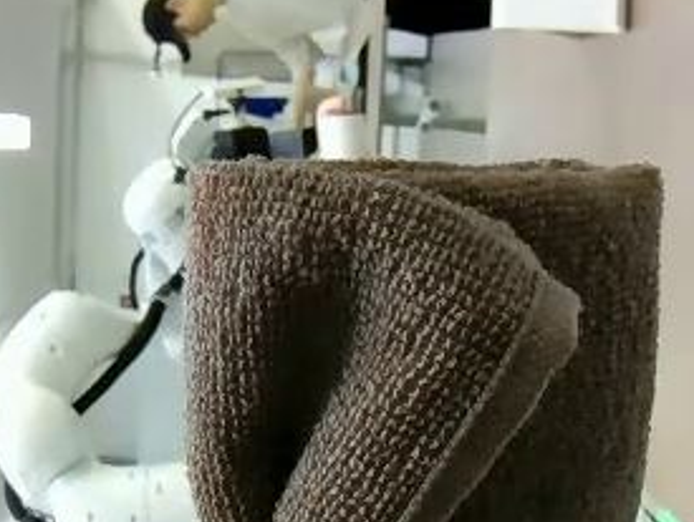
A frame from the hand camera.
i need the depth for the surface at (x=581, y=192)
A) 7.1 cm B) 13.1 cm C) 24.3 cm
B) 13.1 cm
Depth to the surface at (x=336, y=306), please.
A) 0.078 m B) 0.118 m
B) 0.118 m
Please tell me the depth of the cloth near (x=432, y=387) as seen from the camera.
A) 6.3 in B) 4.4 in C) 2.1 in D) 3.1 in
B) 4.4 in
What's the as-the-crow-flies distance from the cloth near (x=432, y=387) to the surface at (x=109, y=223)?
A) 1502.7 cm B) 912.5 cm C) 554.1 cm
C) 554.1 cm
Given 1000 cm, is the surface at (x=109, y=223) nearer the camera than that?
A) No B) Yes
B) Yes
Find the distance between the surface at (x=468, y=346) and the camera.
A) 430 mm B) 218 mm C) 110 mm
C) 110 mm
